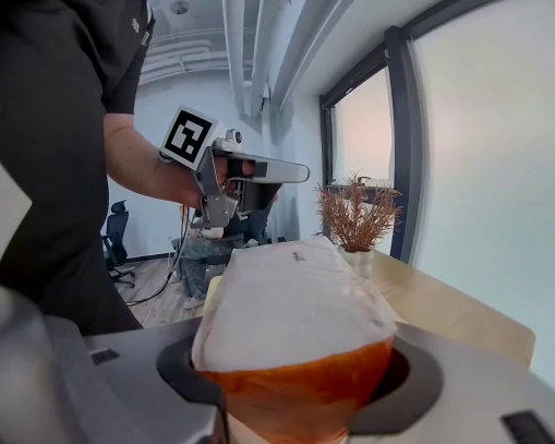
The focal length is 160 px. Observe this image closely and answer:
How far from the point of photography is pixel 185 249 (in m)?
1.273

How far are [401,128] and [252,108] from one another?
189.1 centimetres

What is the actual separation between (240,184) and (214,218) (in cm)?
6.0

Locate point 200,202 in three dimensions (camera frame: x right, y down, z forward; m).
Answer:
(-0.109, -0.028, 0.225)

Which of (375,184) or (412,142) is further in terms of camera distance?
(375,184)

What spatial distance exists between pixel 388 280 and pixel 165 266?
2689 millimetres

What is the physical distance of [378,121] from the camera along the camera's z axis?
773 mm

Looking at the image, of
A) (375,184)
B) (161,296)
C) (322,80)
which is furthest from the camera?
(161,296)

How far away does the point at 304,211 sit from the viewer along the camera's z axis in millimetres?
1552

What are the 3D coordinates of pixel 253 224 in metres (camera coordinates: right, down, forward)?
(-0.214, 0.018, 1.461)

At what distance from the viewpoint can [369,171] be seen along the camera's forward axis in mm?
956

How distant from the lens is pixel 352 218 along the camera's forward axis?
38.1cm

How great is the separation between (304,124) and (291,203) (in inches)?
30.44

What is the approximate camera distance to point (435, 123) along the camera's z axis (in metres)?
0.452

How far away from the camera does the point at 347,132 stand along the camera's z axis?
1121mm

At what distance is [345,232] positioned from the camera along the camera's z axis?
0.404 meters

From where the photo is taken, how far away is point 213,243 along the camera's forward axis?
1274mm

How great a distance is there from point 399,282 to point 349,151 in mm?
1089

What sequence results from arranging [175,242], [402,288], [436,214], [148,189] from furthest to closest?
[175,242], [436,214], [402,288], [148,189]

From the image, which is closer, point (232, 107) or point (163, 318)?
point (163, 318)

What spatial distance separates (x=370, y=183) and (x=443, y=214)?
20.29 inches

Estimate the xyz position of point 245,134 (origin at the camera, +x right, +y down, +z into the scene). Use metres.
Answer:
(-0.480, -1.270, 2.274)

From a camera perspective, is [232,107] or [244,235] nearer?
[244,235]
